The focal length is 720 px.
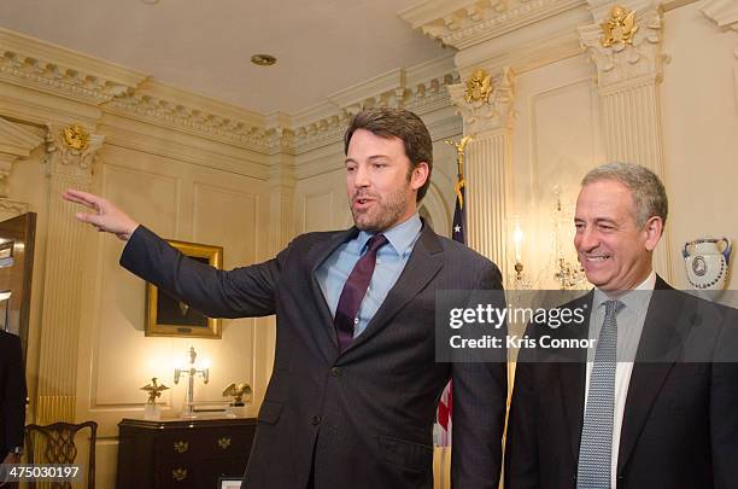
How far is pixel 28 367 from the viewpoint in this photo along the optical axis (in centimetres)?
567

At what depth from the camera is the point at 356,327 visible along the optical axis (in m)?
1.73

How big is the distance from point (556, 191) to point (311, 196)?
3.43 metres

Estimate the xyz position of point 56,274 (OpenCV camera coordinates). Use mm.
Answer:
(-2556, 246, 5891)

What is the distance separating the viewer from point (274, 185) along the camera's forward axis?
7.60 metres

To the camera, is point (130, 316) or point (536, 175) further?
point (130, 316)

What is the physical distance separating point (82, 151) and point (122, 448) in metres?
2.52

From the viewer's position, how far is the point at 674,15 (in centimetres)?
420

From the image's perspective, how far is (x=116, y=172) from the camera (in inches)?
256

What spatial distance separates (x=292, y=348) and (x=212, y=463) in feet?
15.3

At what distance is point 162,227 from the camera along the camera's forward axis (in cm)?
673

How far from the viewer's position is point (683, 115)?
161 inches

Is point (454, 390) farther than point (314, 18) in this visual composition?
No

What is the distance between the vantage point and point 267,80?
21.1 feet

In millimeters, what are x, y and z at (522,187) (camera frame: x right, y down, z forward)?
(1024, -378, 4805)

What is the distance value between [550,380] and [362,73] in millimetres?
4818

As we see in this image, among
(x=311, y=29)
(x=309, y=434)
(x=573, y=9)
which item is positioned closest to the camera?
(x=309, y=434)

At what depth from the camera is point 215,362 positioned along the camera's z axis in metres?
6.87

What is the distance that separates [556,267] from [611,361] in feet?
8.97

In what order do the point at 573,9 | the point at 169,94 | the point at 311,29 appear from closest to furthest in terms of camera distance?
the point at 573,9
the point at 311,29
the point at 169,94

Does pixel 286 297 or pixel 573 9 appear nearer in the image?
pixel 286 297

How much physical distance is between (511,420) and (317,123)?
18.2ft

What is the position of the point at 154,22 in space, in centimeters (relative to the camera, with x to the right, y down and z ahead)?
(-160, -165, 538)
